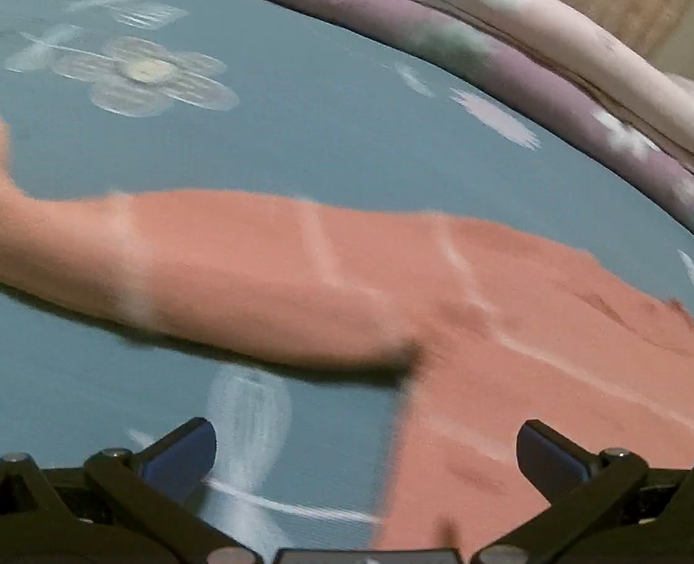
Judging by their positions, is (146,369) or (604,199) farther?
(604,199)

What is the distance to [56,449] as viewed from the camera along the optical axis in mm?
145

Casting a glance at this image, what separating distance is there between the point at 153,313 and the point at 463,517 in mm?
161

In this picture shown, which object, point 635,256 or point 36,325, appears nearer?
point 36,325

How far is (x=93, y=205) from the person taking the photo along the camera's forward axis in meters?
0.224

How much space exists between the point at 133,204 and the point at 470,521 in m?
0.236

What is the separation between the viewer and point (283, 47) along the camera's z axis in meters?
0.531

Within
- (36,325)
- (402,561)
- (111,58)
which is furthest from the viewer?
(111,58)

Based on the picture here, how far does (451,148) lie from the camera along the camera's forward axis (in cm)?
47.4

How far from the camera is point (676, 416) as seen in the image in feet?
0.951

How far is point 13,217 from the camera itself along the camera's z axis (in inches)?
6.83

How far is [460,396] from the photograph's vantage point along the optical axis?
0.750 ft

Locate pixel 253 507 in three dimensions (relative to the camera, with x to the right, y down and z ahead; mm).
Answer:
(-37, 85, 160)

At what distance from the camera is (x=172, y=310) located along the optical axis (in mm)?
188

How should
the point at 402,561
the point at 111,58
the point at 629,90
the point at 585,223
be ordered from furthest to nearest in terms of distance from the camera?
the point at 629,90
the point at 585,223
the point at 111,58
the point at 402,561

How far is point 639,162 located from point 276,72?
2.181 feet

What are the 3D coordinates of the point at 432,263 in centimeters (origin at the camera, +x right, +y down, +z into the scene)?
(5.6, -1.2, 30.0)

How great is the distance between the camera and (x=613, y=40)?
25.88 inches

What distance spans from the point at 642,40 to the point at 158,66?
2.331 metres

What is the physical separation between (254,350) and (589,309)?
0.920 ft

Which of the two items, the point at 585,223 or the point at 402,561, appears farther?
the point at 585,223

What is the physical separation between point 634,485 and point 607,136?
0.818 metres

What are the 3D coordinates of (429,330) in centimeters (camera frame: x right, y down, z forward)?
(4.1, 2.4, 23.1)
